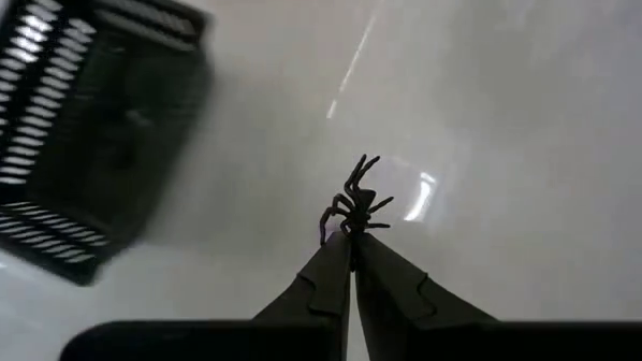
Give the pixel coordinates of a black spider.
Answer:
(358, 201)

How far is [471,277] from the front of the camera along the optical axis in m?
0.215

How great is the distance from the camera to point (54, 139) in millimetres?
232

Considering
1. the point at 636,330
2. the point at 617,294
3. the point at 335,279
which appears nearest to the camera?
the point at 636,330

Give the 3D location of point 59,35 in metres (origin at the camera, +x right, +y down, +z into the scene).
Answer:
(-0.163, -0.090, 0.216)

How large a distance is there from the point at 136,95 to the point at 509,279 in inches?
10.61

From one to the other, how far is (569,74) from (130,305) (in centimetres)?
32.3

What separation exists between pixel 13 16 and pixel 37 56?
0.023 meters

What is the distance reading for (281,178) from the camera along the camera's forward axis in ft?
0.748

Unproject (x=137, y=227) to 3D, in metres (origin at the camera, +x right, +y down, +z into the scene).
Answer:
(-0.120, 0.031, 0.227)

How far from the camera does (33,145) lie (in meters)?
0.225

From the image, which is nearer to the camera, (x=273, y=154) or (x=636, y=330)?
(x=636, y=330)

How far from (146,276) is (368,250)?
0.193 meters

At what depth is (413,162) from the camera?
224mm

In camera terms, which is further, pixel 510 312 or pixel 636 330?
pixel 510 312

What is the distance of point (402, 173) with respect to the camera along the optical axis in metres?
0.224

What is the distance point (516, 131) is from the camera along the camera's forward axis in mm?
222

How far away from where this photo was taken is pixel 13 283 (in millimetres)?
232
